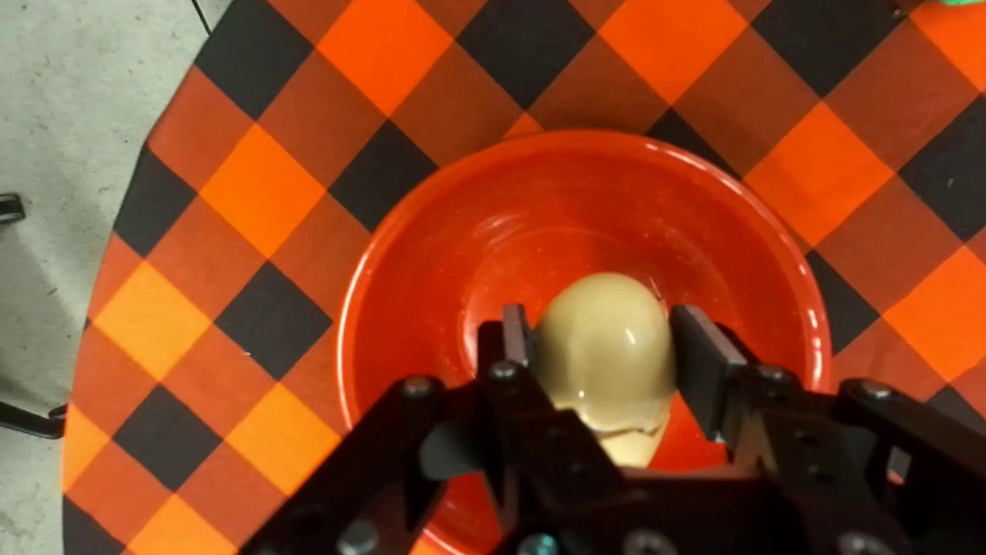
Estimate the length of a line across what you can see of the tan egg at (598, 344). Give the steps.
True span ≈ 4.5 cm
Opposite edges: (552, 301), (670, 410)
Span in the image = √((670 - 552)² + (410 - 301)²) = 161 px
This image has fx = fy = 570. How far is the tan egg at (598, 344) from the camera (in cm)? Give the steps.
Depth = focal length × true span / span in the image = 570 × 4.5 / 161 = 15.9 cm
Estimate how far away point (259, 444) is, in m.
0.268
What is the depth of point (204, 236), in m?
0.251
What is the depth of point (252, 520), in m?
0.277
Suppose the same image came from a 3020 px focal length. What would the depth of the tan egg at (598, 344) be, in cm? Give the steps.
Depth = focal length × true span / span in the image = 3020 × 4.5 / 161 = 84.4 cm
